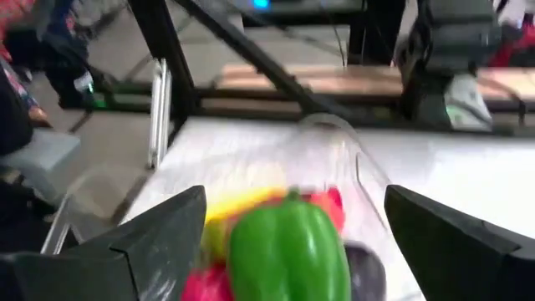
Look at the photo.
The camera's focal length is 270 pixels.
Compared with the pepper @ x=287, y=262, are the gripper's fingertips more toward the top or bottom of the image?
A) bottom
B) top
B

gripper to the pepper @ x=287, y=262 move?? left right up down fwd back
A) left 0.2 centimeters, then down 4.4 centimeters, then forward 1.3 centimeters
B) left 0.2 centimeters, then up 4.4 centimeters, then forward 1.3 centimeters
A

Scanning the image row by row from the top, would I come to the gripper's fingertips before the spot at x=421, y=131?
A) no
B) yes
A

